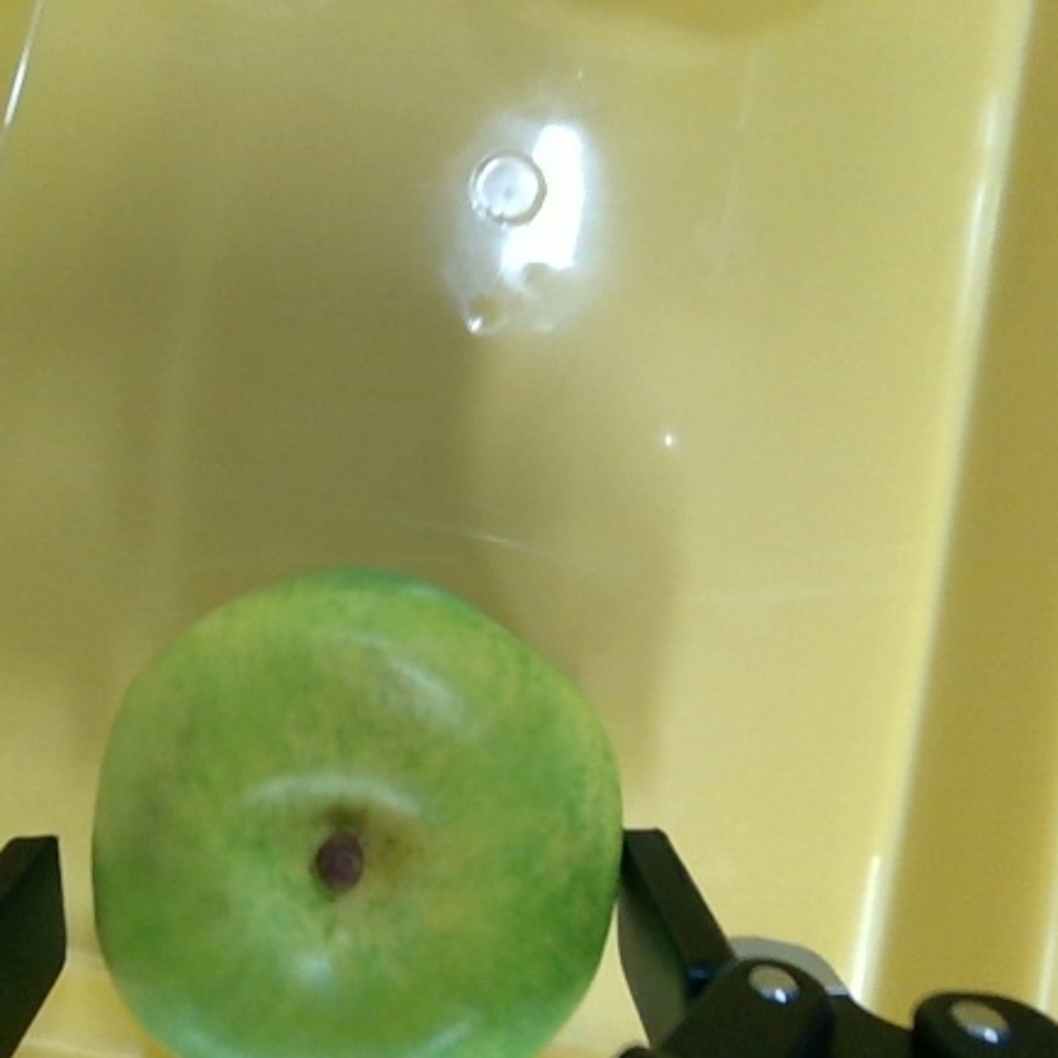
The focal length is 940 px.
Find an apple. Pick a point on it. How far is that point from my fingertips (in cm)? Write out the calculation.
Where the fingertips would meet: pixel (340, 850), depth ≈ 16.4 cm
Apple: pixel (361, 813), depth ≈ 11.7 cm
Forward = object depth − fingertip depth = 11.7 − 16.4 = -4.7 cm
Right of the fingertips ≈ 0.6 cm
Down from the fingertips ≈ -2.2 cm
Distance = √(forward² + right² + down²) = √((-4.7)² + 0.6² + (-2.2)²) = 5.2 cm
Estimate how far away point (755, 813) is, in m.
0.191
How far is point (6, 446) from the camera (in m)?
0.188
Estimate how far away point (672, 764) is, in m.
0.191
